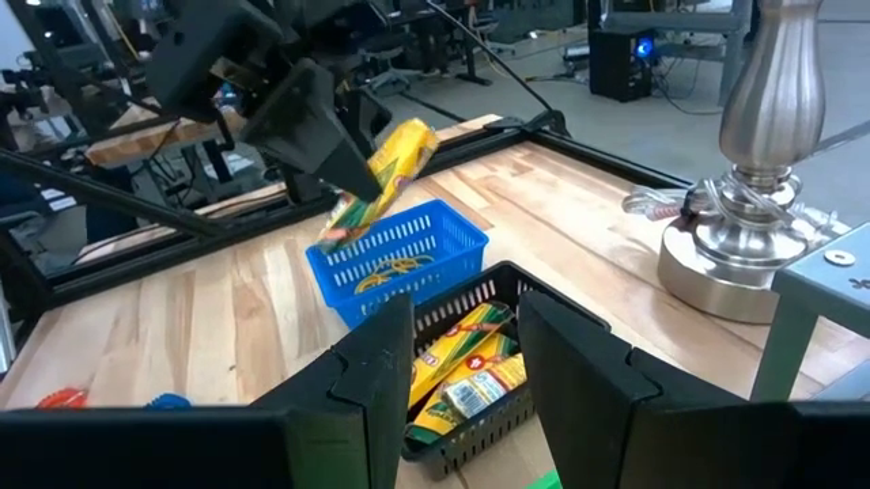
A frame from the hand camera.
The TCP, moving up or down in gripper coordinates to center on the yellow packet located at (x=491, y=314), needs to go 4.5 inches down.
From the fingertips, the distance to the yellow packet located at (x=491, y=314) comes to 9.2 inches.
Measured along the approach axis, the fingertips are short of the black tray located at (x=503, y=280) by 9.3 inches.
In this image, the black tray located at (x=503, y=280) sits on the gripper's right.
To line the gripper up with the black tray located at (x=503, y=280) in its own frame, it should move 1.9 inches right and 4.0 inches down.
